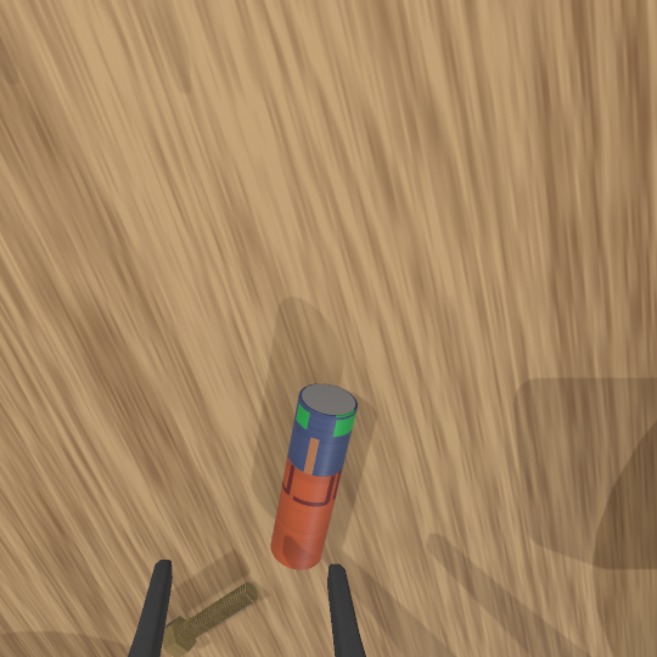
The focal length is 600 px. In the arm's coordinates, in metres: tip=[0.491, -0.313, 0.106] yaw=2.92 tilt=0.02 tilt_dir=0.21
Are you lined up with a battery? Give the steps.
Battery: pixel (312, 473)
Spot straight below the gripper: (256, 421)
Offset right in the picture ≈ 0.014 m
Offset up in the picture ≈ -0.004 m
Picture right, in the arm's axes = (cos(yaw), sin(yaw)) = (cos(2.92), sin(2.92)) = (-0.976, 0.220)
Picture up, in the arm's axes = (-sin(yaw), cos(yaw)) = (-0.220, -0.976)
Move = offset right · picture right + offset up · picture up = 0.014 · (-0.976, 0.220) + (-0.004) · (-0.220, -0.976) = (-0.013, 0.007) m
Goal = tip + move = (0.491, -0.313) + (-0.013, 0.007) = (0.478, -0.306) m
Length of the move = √((-0.013)² + 0.007²) = 0.015 m
Lined up (within 0.02 m)? 0.015 < 0.02, so yes
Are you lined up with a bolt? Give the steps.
Bolt: pixel (205, 619)
Spot straight below the gripper: (256, 421)
Offset right in the picture ≈ -0.013 m
Offset up in the picture ≈ -0.068 m
Picture right, in the arm's axes = (cos(yaw), sin(yaw)) = (cos(2.92), sin(2.92)) = (-0.976, 0.220)
Picture up, in the arm's axes = (-sin(yaw), cos(yaw)) = (-0.220, -0.976)
Move = offset right · picture right + offset up · picture up = -0.013 · (-0.976, 0.220) + (-0.068) · (-0.220, -0.976) = (0.028, 0.064) m
Goal = tip + move = (0.491, -0.313) + (0.028, 0.064) = (0.519, -0.249) m
Length of the move = √(0.028² + 0.064²) = 0.070 m
Lined up (within 0.02 m)? 0.070 ≥ 0.02, so no
